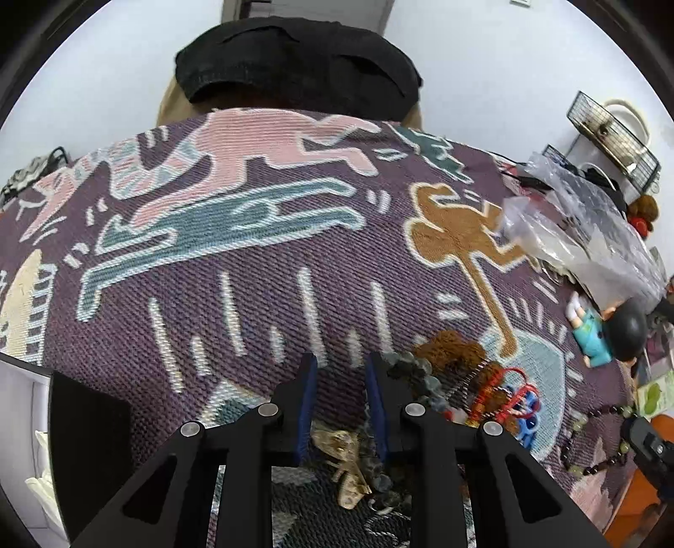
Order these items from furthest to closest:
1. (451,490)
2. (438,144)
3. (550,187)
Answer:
(438,144) → (550,187) → (451,490)

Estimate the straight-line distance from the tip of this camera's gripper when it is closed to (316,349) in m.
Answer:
0.014

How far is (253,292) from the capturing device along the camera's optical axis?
14.6 cm

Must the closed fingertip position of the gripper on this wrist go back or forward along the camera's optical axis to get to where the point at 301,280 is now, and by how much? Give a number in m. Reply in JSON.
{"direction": "forward", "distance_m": 0.027}

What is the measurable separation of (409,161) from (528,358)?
0.242 m

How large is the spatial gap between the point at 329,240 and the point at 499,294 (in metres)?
0.146

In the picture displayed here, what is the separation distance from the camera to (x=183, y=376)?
0.112 m

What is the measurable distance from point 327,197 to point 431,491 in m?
0.204

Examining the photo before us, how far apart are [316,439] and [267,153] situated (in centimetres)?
24.8

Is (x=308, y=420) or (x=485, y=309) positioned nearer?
(x=308, y=420)

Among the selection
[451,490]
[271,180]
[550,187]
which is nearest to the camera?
[451,490]

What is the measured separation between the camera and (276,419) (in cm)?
7.2

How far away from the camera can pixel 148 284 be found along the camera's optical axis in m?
0.132

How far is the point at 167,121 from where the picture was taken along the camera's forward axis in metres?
0.296

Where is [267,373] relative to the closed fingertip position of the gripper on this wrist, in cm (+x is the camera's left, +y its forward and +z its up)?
(3.6, -0.7, -0.6)

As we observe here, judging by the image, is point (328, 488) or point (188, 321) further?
point (188, 321)

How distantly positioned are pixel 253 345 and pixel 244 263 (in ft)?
0.179

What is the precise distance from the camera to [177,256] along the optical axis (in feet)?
0.481

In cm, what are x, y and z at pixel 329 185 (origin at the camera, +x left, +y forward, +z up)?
(0.8, 21.4, 9.5)

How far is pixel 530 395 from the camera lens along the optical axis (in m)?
0.126

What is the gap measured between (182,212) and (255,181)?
0.068 meters

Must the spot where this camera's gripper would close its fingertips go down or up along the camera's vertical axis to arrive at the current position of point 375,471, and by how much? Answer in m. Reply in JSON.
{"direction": "down", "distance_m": 0.049}

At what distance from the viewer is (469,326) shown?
16.5 centimetres

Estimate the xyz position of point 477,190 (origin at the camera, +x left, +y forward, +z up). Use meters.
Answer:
(-0.178, 0.281, 0.132)

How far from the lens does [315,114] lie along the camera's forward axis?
9.82 inches

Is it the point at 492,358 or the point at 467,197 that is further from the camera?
the point at 467,197

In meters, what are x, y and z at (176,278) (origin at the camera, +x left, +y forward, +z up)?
(0.101, 0.139, 0.009)
